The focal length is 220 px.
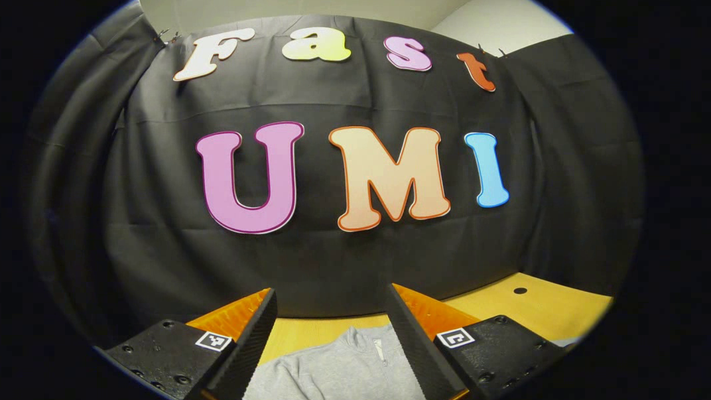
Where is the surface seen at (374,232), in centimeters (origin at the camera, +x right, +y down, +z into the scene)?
(4.9, 9.4, 53.4)

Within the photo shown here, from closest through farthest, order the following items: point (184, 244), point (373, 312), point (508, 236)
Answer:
1. point (184, 244)
2. point (373, 312)
3. point (508, 236)

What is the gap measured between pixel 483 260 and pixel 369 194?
1.518 feet

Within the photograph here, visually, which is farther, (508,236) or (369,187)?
(508,236)

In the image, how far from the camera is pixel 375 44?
55.2 cm

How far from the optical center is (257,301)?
4.10 inches

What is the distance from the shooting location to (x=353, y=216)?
52.2cm

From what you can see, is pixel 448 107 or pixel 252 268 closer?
pixel 252 268

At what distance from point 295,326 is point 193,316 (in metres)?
0.34

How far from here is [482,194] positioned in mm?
584

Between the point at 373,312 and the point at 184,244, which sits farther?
the point at 373,312

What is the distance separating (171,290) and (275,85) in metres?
0.77

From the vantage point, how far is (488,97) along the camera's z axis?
60.5 centimetres

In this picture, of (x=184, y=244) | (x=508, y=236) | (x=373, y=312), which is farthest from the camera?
(x=508, y=236)

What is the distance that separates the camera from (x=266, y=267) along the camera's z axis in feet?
1.61

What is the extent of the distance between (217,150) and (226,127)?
0.258ft

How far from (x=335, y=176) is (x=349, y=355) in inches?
19.56

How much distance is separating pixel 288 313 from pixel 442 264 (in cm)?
47.3

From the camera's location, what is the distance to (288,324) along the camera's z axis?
0.48 meters

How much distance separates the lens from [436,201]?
1.829 ft

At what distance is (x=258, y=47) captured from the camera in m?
0.47

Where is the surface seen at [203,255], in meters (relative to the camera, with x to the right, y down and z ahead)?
(-0.408, 0.176, 0.451)

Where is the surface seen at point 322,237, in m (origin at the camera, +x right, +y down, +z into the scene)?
(-0.080, 0.105, 0.515)
